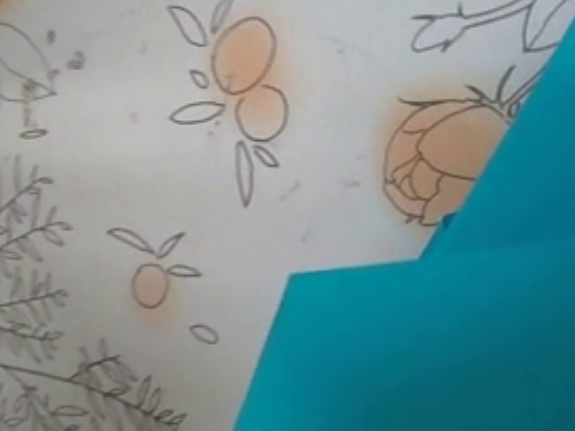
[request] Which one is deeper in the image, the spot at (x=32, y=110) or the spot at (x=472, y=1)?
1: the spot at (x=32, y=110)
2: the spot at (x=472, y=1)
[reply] 1
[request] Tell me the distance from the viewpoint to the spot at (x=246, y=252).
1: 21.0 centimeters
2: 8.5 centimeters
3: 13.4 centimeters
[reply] 3
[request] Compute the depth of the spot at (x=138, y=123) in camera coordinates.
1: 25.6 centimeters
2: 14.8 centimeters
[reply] 2
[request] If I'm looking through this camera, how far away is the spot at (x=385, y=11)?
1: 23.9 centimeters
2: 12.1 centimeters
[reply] 2
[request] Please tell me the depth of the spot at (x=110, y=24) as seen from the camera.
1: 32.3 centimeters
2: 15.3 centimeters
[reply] 2
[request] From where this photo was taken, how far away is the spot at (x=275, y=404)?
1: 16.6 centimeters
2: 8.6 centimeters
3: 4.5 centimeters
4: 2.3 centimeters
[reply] 2
